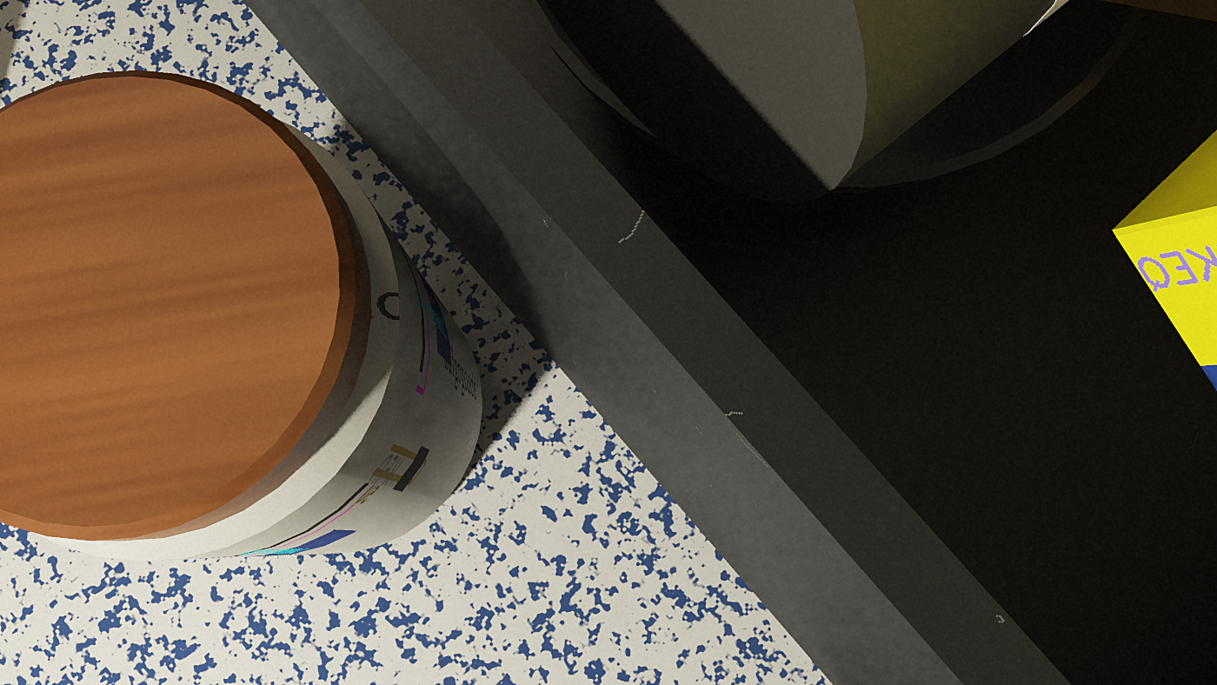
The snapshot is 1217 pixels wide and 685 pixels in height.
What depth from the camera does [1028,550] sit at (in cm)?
29.3

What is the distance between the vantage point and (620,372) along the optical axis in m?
0.193

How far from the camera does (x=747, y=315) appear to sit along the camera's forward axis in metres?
0.306

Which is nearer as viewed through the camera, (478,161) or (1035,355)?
(478,161)

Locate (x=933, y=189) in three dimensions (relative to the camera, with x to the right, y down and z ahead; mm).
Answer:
(95, -45, 312)

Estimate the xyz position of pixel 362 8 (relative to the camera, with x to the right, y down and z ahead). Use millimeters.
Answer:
(-33, -45, 145)

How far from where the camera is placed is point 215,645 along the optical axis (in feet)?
0.958

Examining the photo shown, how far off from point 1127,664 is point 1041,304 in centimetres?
10.0

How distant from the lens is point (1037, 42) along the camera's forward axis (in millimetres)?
290

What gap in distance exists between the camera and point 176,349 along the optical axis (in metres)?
0.160

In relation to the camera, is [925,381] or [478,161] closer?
[478,161]

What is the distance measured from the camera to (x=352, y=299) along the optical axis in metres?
0.163

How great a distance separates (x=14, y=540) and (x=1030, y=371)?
0.289m

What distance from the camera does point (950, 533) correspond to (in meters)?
0.294

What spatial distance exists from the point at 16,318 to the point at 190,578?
153 mm

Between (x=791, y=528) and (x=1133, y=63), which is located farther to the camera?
(x=1133, y=63)

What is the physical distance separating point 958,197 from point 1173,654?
0.138m
